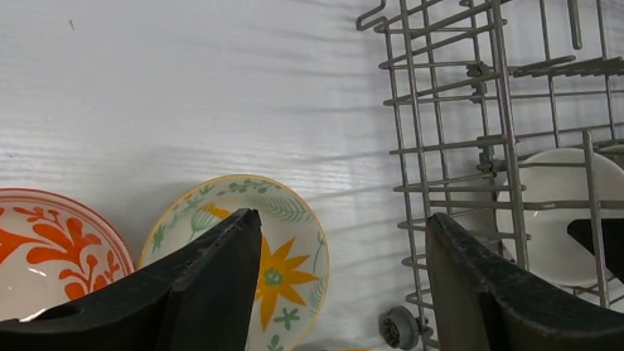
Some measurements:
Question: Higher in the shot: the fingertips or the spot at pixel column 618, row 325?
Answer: the fingertips

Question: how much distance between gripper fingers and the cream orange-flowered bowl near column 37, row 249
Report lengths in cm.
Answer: 21.6 centimetres

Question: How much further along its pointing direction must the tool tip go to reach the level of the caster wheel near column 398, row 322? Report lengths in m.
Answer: 0.072 metres

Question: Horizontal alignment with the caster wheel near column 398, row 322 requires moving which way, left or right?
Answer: right

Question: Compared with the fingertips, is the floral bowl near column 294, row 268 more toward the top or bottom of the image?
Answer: bottom

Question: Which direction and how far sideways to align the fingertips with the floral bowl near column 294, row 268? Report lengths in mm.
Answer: 42 millimetres left

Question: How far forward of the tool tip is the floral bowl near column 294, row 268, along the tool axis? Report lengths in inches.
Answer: 3.0 inches

